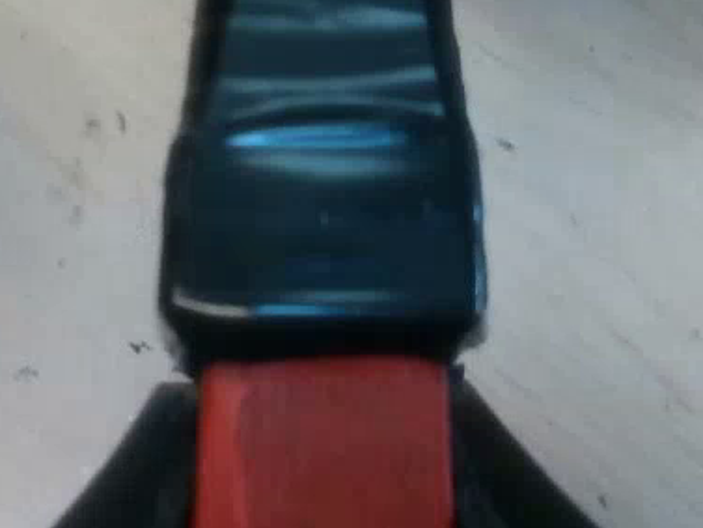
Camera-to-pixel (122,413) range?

26.4 cm

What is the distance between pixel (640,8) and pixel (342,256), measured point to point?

24.5 cm

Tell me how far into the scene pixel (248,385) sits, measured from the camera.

8.8 cm

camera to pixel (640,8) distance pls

31.0 cm

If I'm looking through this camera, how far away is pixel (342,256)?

8.8 cm

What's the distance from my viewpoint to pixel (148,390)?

26.6 cm

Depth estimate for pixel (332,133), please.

9.2 cm

